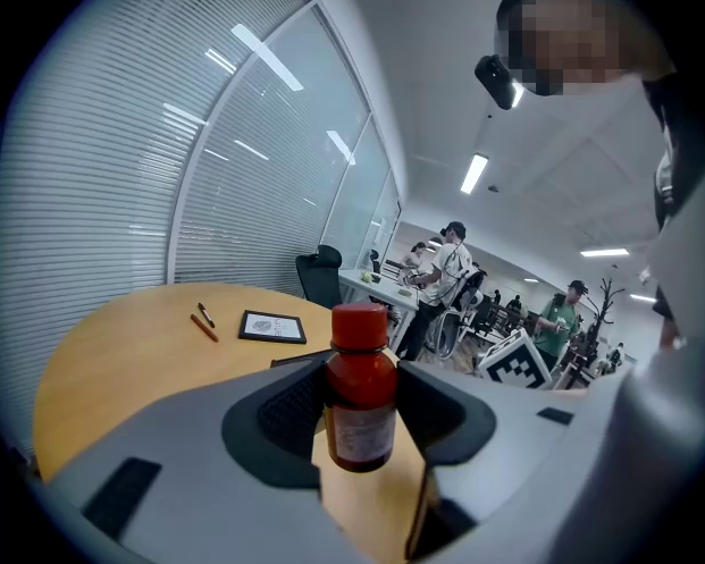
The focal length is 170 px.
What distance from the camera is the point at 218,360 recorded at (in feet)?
1.061

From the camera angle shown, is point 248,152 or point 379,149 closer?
point 248,152

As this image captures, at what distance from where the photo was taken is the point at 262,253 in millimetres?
977

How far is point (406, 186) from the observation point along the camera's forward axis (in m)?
3.379

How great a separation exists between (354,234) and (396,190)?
1.574 metres

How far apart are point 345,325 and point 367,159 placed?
1993 millimetres

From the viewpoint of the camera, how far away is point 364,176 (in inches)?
66.41

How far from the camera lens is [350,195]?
1.608 metres

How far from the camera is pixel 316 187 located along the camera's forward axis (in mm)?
1143

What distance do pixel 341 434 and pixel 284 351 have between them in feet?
1.414

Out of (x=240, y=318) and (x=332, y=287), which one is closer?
(x=240, y=318)

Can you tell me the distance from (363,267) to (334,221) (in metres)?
1.439

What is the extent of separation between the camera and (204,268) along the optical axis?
0.674 metres

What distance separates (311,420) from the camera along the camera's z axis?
0.244 feet

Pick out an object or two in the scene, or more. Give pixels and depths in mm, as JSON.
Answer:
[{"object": "bottle", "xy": [361, 388], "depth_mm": 76}]

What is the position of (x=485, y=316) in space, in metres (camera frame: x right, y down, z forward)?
(3.179, 0.831, 3.447)

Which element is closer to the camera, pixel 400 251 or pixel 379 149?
pixel 379 149

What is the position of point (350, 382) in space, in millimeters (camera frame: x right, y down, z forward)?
(-1, 50, 78)
